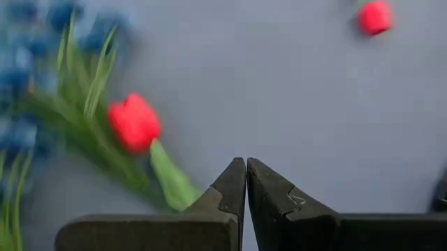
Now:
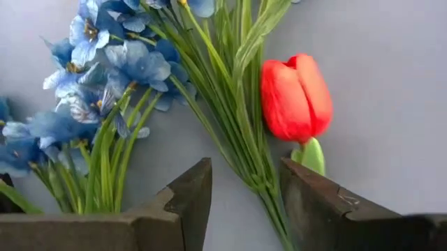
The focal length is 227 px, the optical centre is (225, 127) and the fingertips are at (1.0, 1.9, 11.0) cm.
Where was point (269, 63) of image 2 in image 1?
[112, 103]
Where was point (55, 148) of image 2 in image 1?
out of view
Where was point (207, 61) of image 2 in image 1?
[67, 113]
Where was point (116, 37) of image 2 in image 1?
out of view
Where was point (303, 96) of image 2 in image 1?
[139, 119]
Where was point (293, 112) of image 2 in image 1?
[137, 129]
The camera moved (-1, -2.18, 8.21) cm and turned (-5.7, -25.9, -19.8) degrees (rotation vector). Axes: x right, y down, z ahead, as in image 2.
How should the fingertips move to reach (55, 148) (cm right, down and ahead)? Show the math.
Match in image 1: out of view, so can't triangulate
Depth ~ 11.3 cm
Right of the camera = (x - centre x) * depth / focal length = (55 - 225) * 11.3 / 227 = -8.5 cm
Down from the camera = (y - centre y) * depth / focal length = (148 - 127) * 11.3 / 227 = 1.0 cm
Offset = (right, down, depth) - fingertips = (-8.5, 1.0, 11.3) - (1.0, 1.9, 11.0) = (-9.5, -0.9, 0.3) cm
If I closed now, would that point be between the fingertips? no
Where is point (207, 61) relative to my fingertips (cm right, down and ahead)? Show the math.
Match in image 1: (67, 113)
Lens distortion: small
Without the rotation = (67, 113) rotated by (5.7, 25.9, 19.8) degrees = (201, 65)
Disparity in x = 201 - 207 = -6 px, too small to triangulate
Depth ~ 13.3 cm
Right of the camera = (x - centre x) * depth / focal length = (207 - 225) * 13.3 / 227 = -1.1 cm
Down from the camera = (y - centre y) * depth / focal length = (61 - 127) * 13.3 / 227 = -3.9 cm
Offset = (right, down, depth) - fingertips = (-1.1, -3.9, 13.3) - (1.0, 1.9, 11.0) = (-2.1, -5.8, 2.3) cm
If I closed now, would that point be between the fingertips? no
